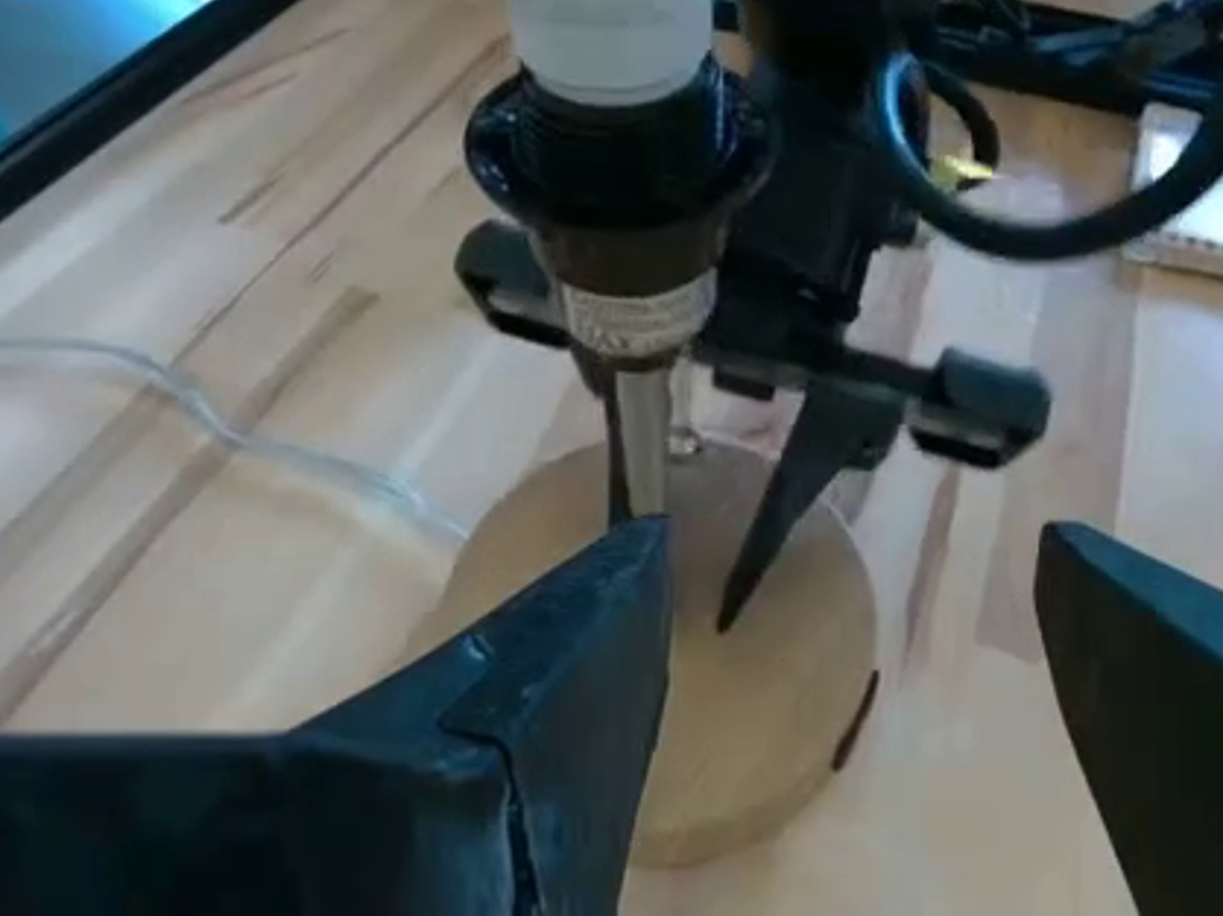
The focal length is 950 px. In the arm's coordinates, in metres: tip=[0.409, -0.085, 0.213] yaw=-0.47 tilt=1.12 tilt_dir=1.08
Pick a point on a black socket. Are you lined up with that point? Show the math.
Black socket: at (621, 168)
Spot straight below the gripper: below the image
Gap right in the image ~ -0.033 m
Gap up in the image ~ 0.099 m
Image right, in the arm's axes = (cos(yaw), sin(yaw)) = (cos(-0.47), sin(-0.47)) = (0.892, -0.453)
Image up, in the arm's axes = (-sin(yaw), cos(yaw)) = (0.453, 0.892)
Move = gap right * image right + gap up * image up = -0.033 * (0.892, -0.453) + 0.099 * (0.453, 0.892) = (0.015, 0.103) m
Goal = tip + move = (0.409, -0.085) + (0.015, 0.103) = (0.424, 0.018) m
Distance to move = sqrt(0.015**2 + 0.103**2) = 0.104 m
Lined up (within 0.02 m)? 0.104 >= 0.02, so no
